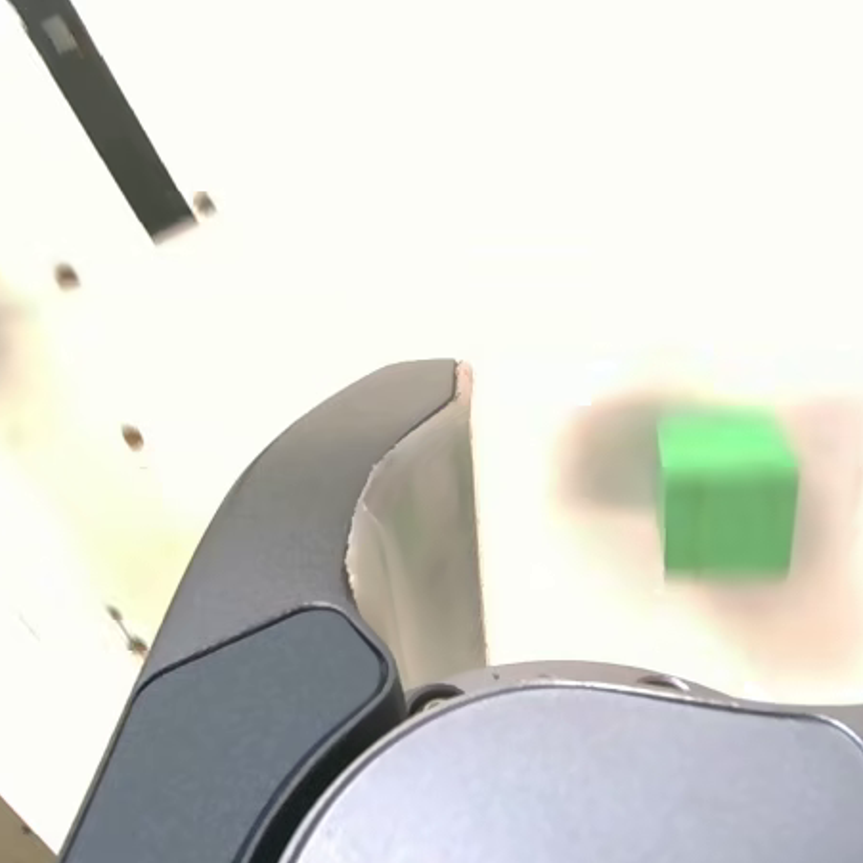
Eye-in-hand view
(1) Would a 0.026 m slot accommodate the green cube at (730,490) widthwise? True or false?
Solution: false
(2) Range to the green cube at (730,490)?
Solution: 23.5 cm
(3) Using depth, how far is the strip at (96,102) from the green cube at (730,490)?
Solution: 24.2 cm
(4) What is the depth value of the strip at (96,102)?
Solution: 24.5 cm
